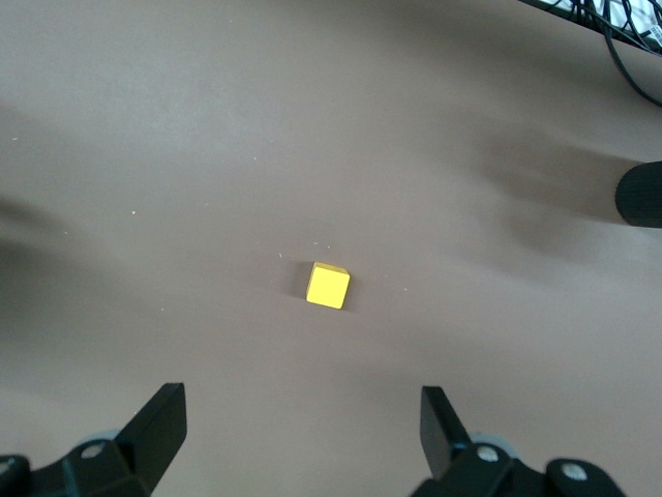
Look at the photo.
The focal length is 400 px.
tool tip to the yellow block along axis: 38 cm
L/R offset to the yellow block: 1 cm to the right
